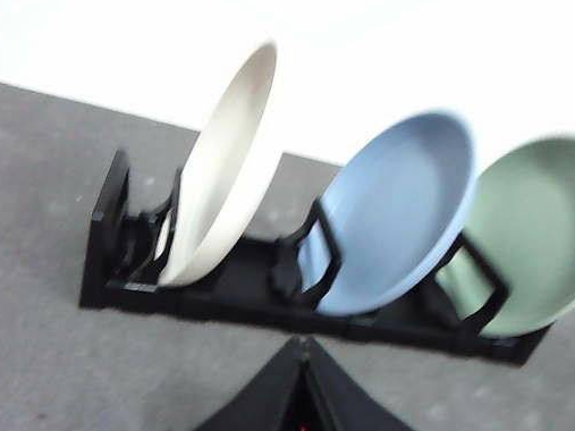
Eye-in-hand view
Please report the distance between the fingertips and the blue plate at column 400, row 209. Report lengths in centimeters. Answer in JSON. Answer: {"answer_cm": 34.7}
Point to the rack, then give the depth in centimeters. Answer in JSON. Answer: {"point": [271, 294], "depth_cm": 45.4}
